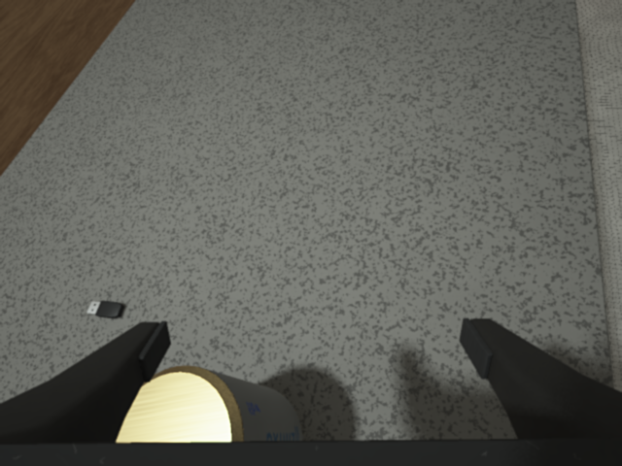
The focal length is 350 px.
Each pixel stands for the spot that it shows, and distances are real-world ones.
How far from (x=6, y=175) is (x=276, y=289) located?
18.35 inches

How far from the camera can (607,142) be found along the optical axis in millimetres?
990

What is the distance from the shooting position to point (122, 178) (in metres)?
0.435

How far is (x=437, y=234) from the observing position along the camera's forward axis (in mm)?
298

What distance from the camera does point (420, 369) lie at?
0.827 feet

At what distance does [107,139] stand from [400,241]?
421 mm

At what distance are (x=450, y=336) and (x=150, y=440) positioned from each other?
0.658ft

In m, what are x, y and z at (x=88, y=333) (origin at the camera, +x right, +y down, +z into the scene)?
(-0.212, 0.096, 0.338)

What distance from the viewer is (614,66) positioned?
110.5cm

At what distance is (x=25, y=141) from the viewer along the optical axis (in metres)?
0.717

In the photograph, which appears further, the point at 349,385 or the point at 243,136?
the point at 243,136

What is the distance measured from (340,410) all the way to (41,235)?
403 mm

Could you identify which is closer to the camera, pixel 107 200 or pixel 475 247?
pixel 475 247

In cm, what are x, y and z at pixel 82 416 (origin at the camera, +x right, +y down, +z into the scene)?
(-4.5, 3.6, 7.0)

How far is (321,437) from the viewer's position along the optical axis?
0.247 m

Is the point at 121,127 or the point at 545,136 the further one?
the point at 121,127

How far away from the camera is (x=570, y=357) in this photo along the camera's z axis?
0.765ft
